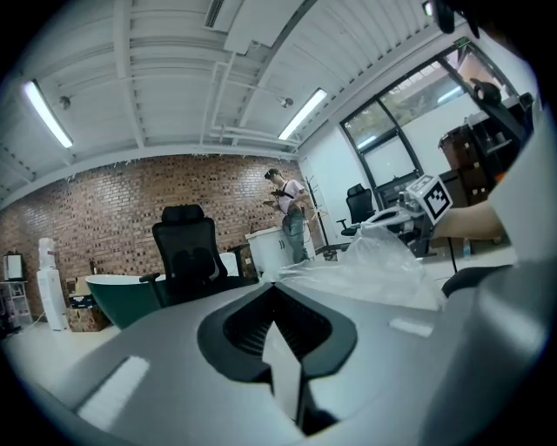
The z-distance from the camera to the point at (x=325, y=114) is two hundred twenty-four centimetres.
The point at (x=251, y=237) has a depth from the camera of one hundred ninety-nine centimetres.
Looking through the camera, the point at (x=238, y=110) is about one hundred eighty-seven centimetres away.
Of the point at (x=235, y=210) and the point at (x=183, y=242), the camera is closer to the point at (x=183, y=242).
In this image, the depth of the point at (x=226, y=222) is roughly two hundred nine centimetres.
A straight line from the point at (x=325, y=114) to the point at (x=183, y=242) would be three hundred thirty-two centimetres long.
